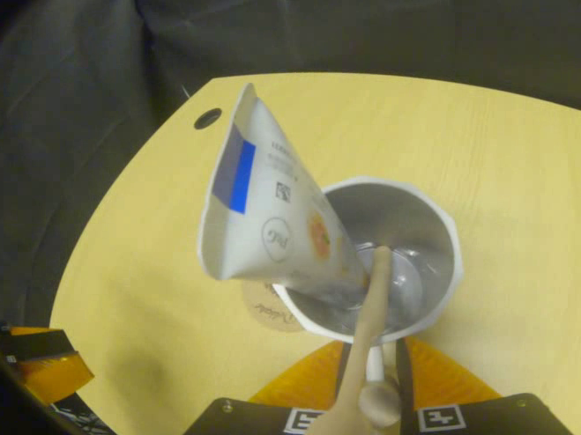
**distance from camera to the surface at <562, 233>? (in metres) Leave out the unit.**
0.164

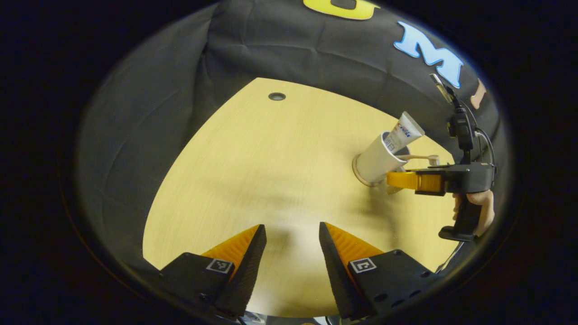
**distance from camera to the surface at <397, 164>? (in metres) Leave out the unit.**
0.218

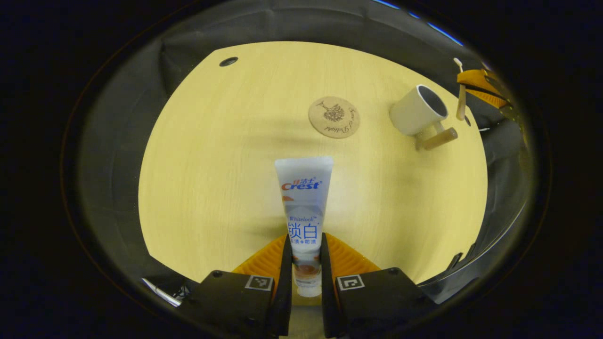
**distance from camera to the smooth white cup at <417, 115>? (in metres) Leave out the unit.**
0.198

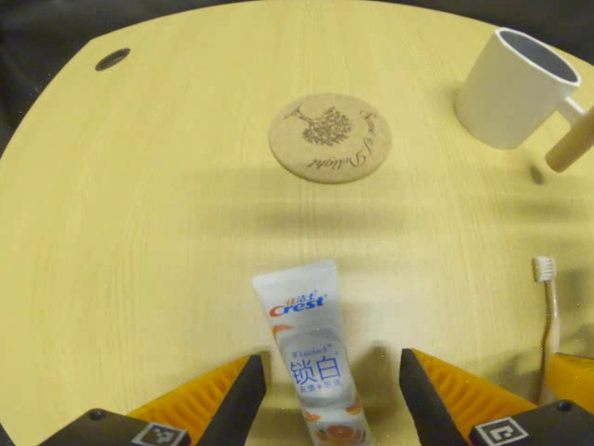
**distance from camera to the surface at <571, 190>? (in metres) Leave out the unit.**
0.181

